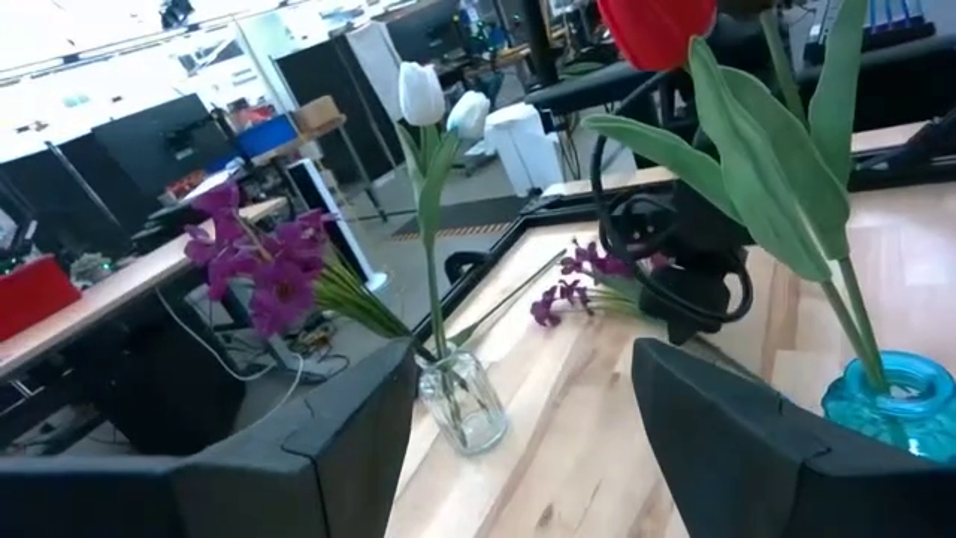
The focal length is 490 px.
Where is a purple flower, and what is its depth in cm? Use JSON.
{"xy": [280, 304], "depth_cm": 29.6}
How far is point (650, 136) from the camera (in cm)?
19.5
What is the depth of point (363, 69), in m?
4.735
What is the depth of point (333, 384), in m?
0.080
